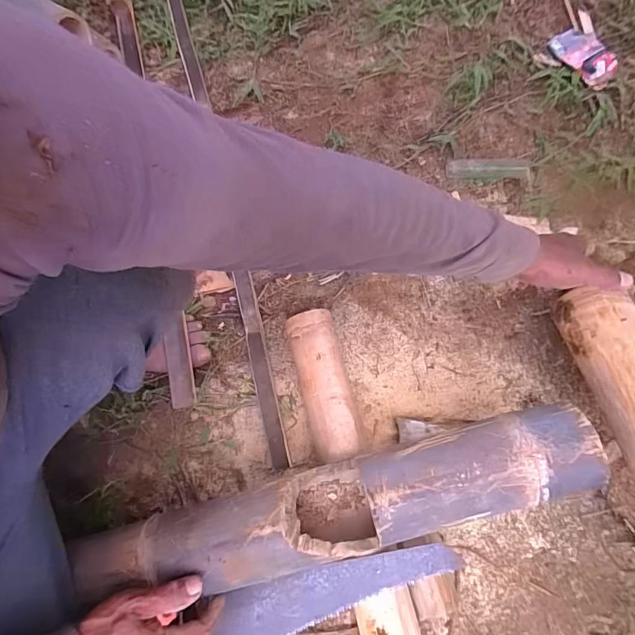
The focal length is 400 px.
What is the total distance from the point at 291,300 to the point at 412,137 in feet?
1.219

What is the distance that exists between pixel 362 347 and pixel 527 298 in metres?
0.278

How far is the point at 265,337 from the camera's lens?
0.624m

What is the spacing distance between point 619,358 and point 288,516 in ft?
1.365

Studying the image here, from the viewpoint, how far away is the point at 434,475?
1.373 feet

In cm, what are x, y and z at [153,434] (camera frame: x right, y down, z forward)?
(-24.1, 17.3, 58.8)

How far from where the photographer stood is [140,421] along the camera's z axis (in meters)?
0.590

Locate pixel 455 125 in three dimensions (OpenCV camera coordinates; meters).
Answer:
(0.246, -0.343, 0.711)

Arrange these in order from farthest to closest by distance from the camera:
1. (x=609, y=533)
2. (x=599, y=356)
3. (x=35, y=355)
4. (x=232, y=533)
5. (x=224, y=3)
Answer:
(x=224, y=3) → (x=609, y=533) → (x=599, y=356) → (x=232, y=533) → (x=35, y=355)

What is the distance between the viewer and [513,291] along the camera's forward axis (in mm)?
642

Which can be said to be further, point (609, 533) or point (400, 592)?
point (609, 533)

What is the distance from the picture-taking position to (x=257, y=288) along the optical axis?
2.122ft

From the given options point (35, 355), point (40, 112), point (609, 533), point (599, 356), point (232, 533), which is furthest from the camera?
point (609, 533)

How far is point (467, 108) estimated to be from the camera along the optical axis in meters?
0.709

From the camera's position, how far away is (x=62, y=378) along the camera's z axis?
290mm

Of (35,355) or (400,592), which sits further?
(400,592)

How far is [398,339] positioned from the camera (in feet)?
2.054

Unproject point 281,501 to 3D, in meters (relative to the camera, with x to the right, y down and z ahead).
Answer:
(-0.039, 0.201, 0.435)

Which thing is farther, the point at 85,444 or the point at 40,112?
the point at 85,444

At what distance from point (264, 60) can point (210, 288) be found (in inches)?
19.04

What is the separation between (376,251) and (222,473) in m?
0.422

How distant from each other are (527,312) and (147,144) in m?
0.620

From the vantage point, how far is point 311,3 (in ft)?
2.630
